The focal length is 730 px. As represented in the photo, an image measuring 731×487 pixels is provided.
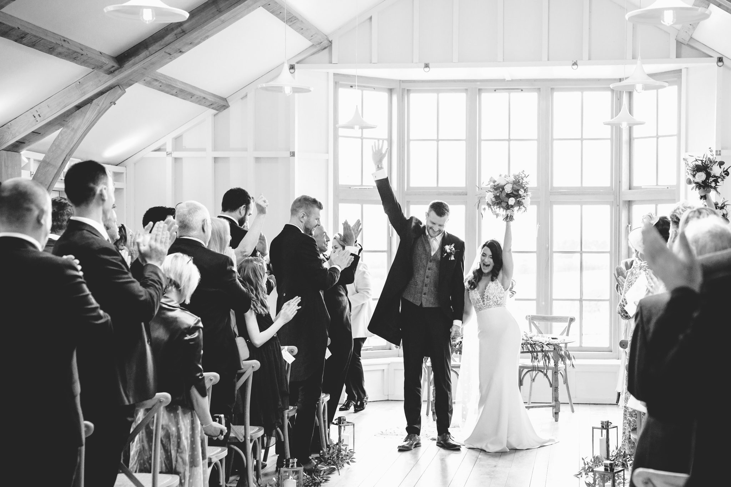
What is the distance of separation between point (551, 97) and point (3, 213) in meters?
7.10

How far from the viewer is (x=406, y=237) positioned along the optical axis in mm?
5805

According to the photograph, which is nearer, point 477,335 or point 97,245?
point 97,245

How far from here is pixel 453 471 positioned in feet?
16.6

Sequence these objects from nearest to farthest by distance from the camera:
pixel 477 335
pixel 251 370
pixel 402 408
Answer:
pixel 251 370
pixel 477 335
pixel 402 408

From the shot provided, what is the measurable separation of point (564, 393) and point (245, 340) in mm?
4973

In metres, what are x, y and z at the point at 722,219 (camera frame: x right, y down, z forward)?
(1.09, -0.07, 2.24)

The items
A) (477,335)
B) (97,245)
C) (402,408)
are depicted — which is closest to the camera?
(97,245)

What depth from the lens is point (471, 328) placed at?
6.15m

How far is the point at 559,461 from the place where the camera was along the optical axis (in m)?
5.39

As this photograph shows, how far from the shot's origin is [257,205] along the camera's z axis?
4656mm

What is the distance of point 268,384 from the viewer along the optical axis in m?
4.07

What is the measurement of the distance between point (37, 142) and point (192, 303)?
12.4ft

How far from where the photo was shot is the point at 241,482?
402cm

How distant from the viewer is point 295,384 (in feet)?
15.6

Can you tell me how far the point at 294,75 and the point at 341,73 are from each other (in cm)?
56

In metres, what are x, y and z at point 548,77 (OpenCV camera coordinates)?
(2.06, -1.87, 8.25)

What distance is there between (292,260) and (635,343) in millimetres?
2796

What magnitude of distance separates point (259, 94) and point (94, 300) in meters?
6.04

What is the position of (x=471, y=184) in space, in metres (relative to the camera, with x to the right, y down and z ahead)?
(1.21, -0.68, 8.39)

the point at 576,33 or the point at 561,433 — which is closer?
the point at 561,433

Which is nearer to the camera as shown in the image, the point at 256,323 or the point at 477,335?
the point at 256,323

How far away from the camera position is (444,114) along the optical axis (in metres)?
8.48
